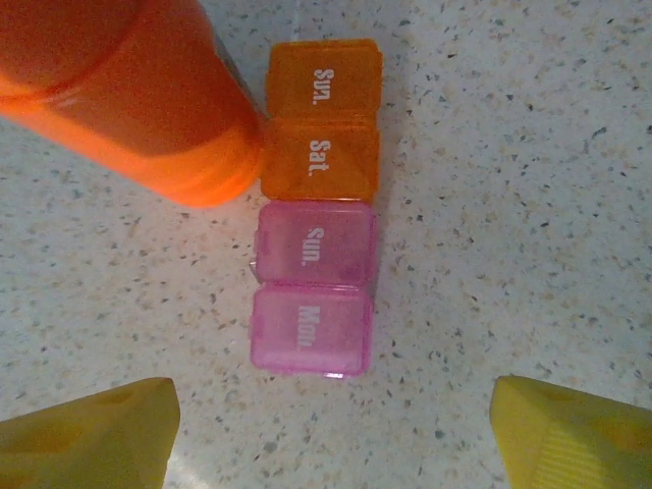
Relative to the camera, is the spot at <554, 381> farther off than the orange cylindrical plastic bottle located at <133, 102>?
yes
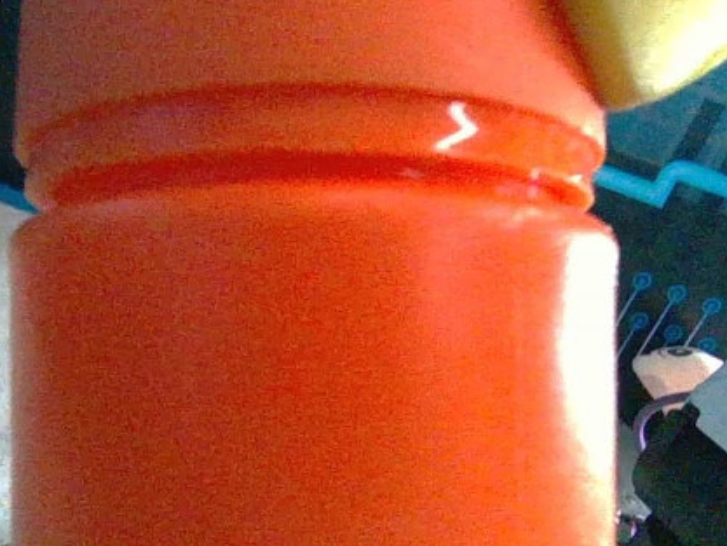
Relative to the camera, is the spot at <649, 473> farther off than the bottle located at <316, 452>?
yes
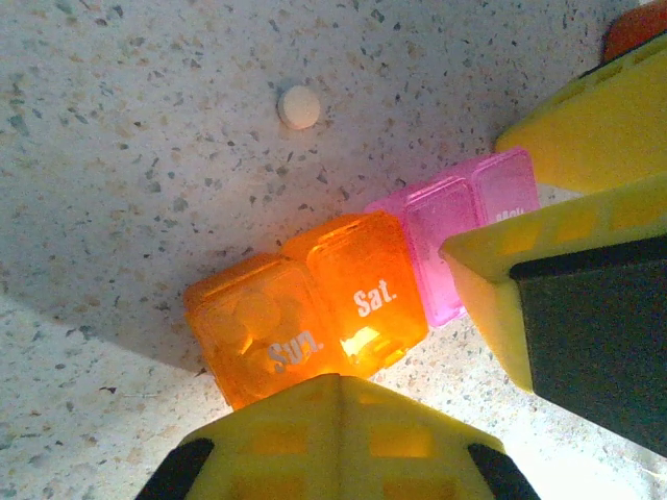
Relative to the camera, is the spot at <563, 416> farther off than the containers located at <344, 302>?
yes
